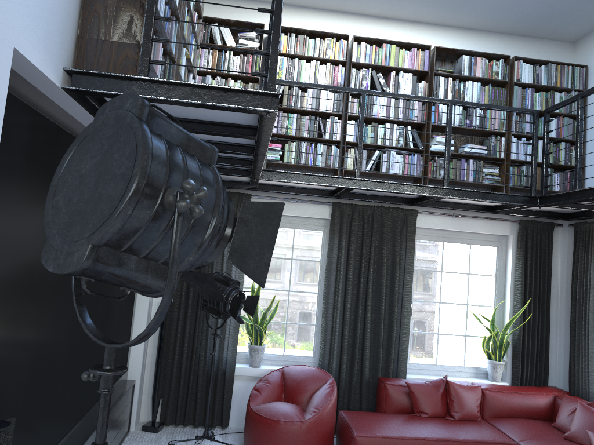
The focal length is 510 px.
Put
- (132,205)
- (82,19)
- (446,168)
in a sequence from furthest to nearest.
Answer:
(446,168), (82,19), (132,205)

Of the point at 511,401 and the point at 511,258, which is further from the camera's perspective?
the point at 511,258

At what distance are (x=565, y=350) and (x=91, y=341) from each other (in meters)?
4.91

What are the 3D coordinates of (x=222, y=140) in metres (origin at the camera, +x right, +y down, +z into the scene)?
(-0.49, -0.41, 3.41)

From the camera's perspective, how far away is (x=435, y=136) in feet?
18.0

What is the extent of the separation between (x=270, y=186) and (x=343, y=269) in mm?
1167

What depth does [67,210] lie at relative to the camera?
3.33ft

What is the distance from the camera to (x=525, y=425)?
15.7ft

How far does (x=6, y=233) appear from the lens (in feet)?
6.89

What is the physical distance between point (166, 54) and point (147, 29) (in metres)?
1.00

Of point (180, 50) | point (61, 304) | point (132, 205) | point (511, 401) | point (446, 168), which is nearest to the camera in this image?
point (132, 205)

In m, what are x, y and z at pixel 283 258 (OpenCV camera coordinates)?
(-0.14, 0.61, 5.56)

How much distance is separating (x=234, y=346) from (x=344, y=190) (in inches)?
76.0

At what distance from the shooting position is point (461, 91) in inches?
218

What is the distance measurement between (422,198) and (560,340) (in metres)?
2.26

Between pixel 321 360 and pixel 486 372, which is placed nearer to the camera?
pixel 321 360

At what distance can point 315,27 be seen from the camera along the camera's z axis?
571cm

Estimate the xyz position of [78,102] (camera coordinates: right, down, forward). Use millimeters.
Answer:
(-1045, -473, 2454)

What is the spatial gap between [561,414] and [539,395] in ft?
1.33

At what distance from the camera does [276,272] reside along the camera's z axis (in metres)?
5.56

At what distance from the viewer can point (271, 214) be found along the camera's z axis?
1224 millimetres

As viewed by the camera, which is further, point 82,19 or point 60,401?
point 60,401

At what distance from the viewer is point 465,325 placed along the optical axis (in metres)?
5.72
